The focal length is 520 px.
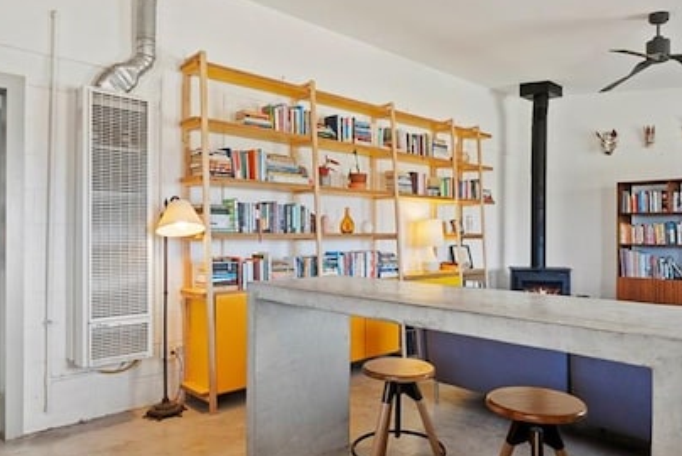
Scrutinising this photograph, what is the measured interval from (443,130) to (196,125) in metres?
2.94

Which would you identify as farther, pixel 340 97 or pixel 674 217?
pixel 674 217

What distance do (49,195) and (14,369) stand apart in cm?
105

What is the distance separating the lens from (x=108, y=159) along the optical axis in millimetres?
3341

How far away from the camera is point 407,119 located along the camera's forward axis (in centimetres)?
522

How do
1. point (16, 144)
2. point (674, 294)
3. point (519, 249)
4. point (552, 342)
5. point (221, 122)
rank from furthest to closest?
point (519, 249) > point (674, 294) > point (221, 122) > point (16, 144) > point (552, 342)

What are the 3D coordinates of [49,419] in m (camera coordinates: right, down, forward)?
(-1.78, 1.17, 3.27)

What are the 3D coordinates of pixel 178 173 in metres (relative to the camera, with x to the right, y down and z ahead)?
(-1.18, -0.40, 3.86)

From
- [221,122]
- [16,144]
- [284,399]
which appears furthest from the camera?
[221,122]

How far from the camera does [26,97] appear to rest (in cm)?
323

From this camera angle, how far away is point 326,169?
452 centimetres

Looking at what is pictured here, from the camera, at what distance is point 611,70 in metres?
5.53

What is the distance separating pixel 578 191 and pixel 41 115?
5.93 m

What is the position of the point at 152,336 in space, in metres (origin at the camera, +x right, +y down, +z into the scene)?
(-1.29, 0.75, 3.64)

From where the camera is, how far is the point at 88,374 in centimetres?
343

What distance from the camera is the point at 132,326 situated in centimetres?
341

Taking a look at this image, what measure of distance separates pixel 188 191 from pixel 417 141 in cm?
241

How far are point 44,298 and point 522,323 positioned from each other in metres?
2.97

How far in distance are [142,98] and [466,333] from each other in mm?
2766

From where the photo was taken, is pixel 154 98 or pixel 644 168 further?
pixel 644 168

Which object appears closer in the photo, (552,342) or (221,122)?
(552,342)

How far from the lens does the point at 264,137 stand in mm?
4259

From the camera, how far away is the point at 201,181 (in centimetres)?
373
